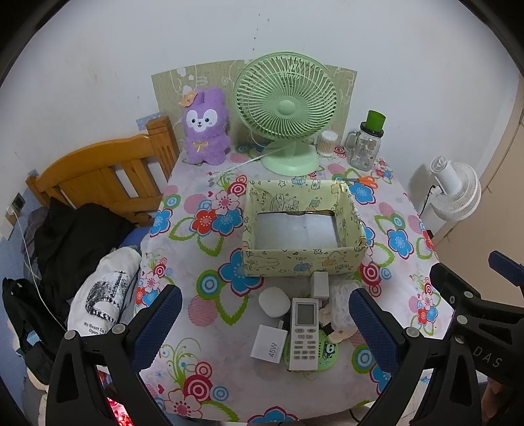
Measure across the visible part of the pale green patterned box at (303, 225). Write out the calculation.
True size ≈ 17.8 cm
Edges: (302, 179), (305, 275)
Apparent size = √((305 − 302)² + (275 − 179)²) = 96 px
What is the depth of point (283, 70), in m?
0.276
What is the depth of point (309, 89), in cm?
29.4
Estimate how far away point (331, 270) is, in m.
0.334
